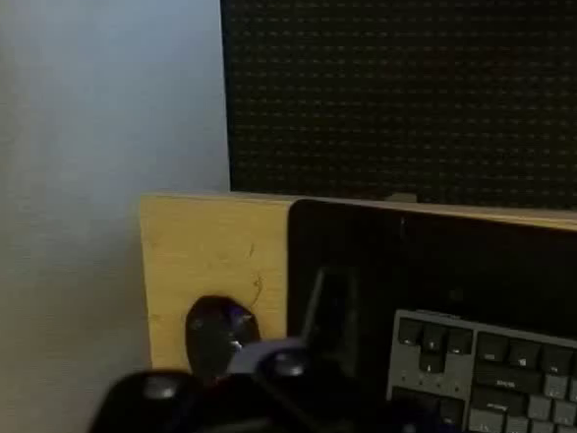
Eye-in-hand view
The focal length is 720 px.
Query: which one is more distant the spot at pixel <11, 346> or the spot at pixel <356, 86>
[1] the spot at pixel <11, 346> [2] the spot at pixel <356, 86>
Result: 2
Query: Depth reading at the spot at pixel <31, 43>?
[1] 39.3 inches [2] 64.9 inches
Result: 1
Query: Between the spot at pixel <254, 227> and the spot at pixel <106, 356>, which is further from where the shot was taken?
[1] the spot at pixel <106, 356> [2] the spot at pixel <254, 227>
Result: 1
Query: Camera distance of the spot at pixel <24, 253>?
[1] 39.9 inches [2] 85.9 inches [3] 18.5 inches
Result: 1
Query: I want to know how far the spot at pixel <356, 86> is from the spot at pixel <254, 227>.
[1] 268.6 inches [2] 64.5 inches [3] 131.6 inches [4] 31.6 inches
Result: 4
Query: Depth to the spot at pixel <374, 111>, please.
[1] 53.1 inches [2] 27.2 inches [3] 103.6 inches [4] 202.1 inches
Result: 1
